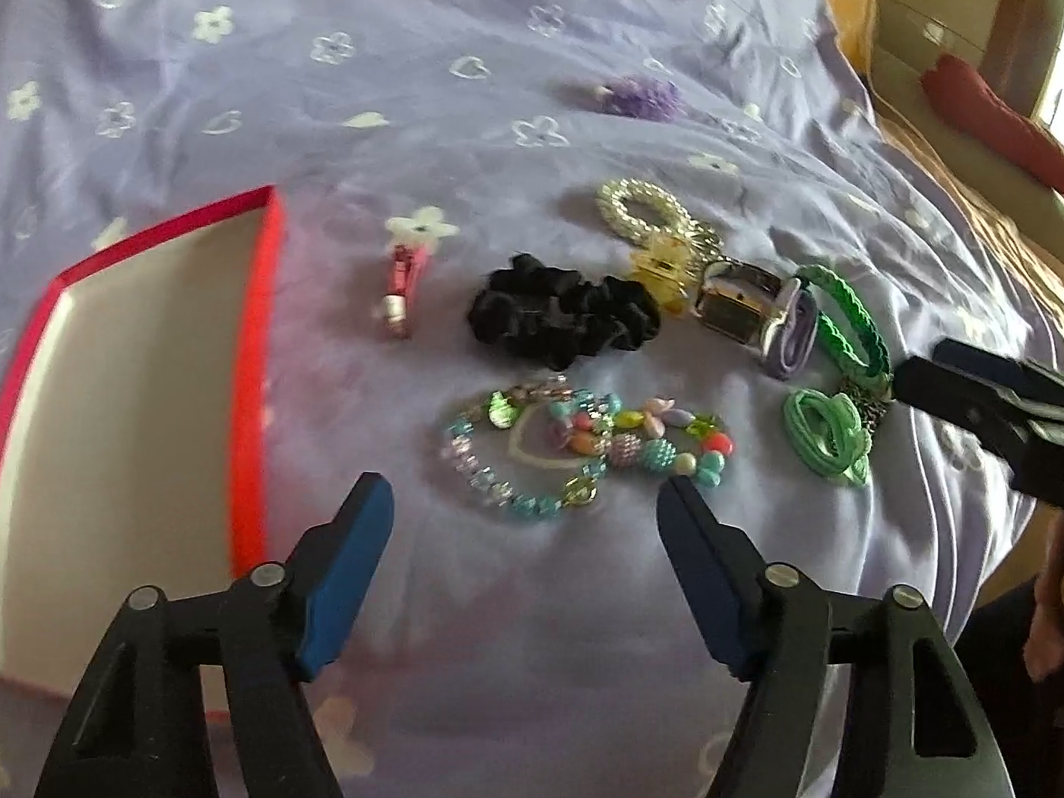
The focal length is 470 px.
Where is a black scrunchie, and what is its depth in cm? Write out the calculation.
Position in the image: (548, 315)
Edges: (476, 295), (649, 339)
Apparent size = sqrt((649 - 476)^2 + (339 - 295)^2) = 179 px
Real size ≈ 8.1 cm
Distance from the camera = focal length * real size / apparent size = 470 * 8.1 / 179 = 21.3 cm
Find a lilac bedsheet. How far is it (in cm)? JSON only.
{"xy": [384, 40], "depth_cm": 39.3}
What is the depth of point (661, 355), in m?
0.219
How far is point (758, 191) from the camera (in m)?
0.305
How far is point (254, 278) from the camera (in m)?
0.198
